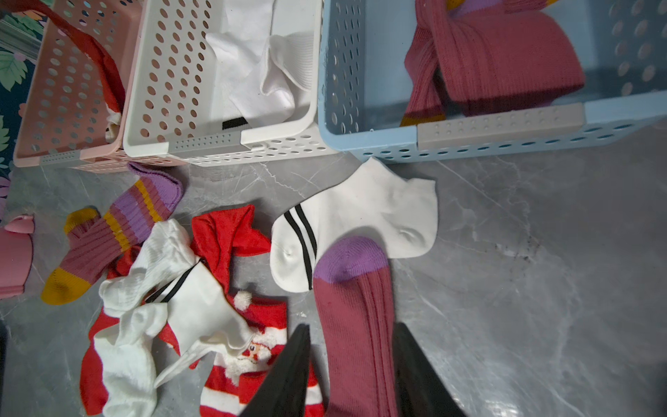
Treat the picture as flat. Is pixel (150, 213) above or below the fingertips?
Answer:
above
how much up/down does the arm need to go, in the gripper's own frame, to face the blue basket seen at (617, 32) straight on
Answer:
up 11.7 centimetres
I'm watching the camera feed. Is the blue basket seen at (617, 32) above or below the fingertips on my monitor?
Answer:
above
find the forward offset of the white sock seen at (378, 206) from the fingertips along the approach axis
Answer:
roughly 13.4 centimetres
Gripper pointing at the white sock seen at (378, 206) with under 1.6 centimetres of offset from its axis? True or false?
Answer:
false
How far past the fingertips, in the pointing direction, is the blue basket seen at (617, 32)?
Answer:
roughly 14.5 centimetres
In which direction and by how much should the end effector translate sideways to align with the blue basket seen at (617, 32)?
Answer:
right 19.9 centimetres
